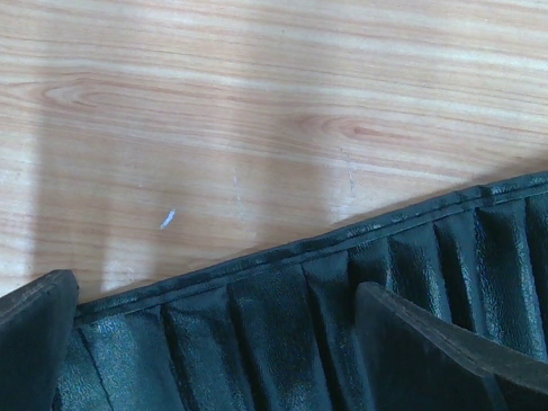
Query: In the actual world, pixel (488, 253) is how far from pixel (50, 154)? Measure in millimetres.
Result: ~139 millimetres
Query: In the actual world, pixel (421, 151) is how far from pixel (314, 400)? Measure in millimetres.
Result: ~85 millimetres
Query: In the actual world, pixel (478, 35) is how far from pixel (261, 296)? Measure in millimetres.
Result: ~103 millimetres
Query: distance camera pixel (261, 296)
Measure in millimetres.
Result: ~151 millimetres
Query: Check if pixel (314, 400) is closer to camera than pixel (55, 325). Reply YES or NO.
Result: NO
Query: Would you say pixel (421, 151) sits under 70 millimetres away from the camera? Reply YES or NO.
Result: NO
